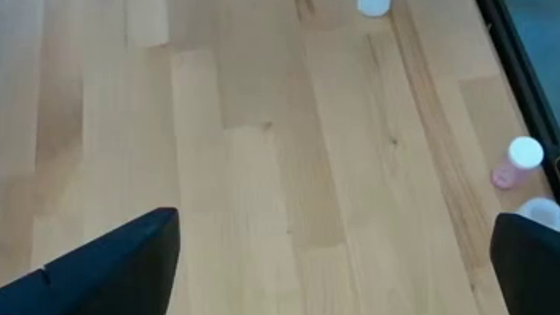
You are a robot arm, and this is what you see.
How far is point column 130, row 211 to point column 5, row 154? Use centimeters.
15 centimeters

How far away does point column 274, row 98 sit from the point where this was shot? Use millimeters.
512 millimeters

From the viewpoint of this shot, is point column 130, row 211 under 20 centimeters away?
no

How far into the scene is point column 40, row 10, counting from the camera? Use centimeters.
58 centimeters

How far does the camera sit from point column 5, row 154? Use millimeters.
512 millimeters

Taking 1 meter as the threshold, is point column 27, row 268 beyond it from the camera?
no

